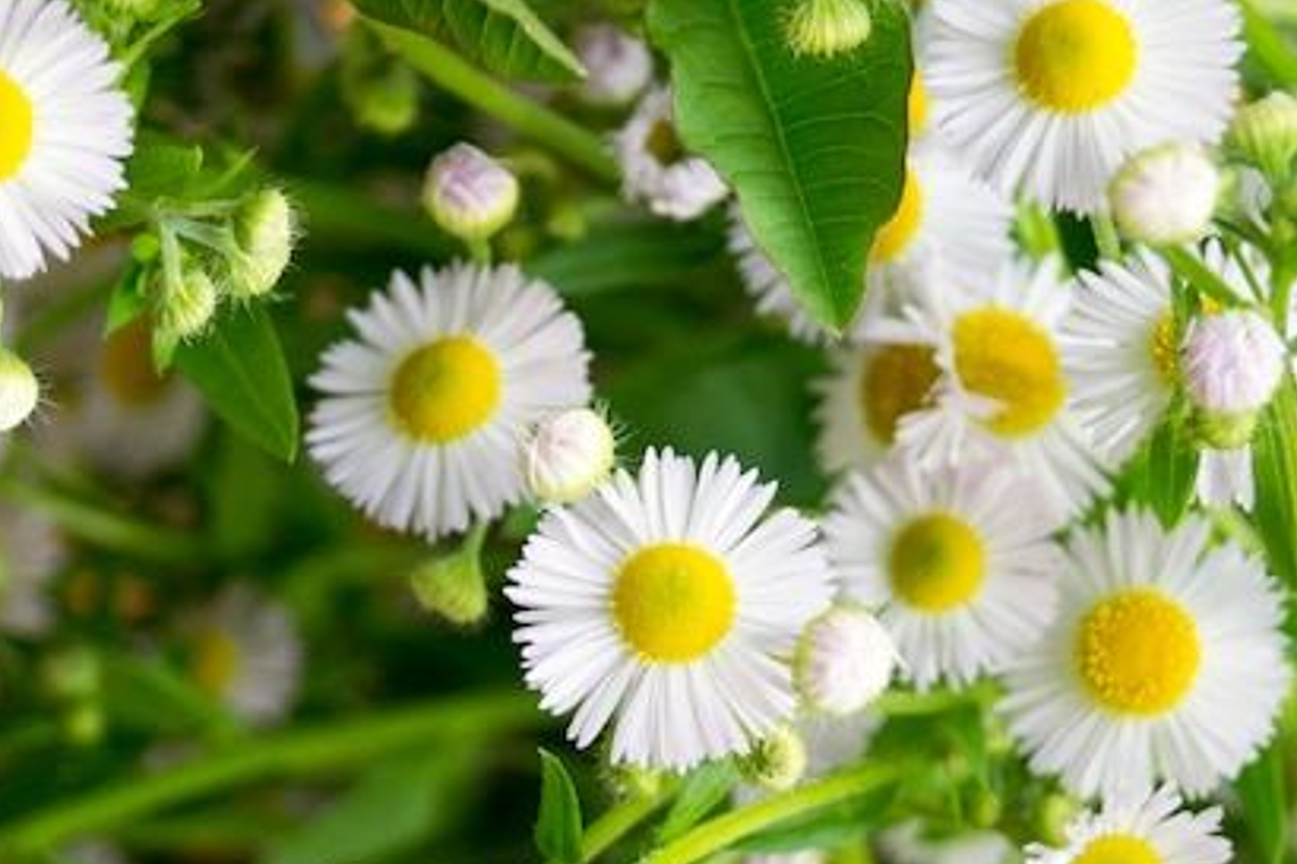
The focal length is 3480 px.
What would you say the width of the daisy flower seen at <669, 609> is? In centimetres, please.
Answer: 1.9 centimeters.
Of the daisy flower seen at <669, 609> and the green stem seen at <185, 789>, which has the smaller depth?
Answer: The daisy flower.
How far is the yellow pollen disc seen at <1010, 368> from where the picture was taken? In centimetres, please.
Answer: 22.7 centimeters.
